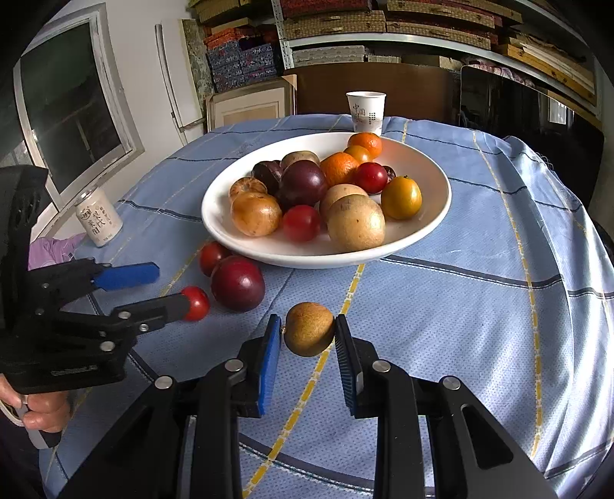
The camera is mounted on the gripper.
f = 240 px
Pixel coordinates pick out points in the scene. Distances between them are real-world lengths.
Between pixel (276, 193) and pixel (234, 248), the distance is 7.5 cm.
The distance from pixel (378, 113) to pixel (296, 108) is 100.6 cm.
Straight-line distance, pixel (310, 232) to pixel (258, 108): 132.6 cm.
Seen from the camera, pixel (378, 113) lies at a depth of 35.1 cm.
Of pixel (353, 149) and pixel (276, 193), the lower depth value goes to pixel (276, 193).
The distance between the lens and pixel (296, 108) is 113.7 cm.
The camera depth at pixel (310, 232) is 18.5 cm.
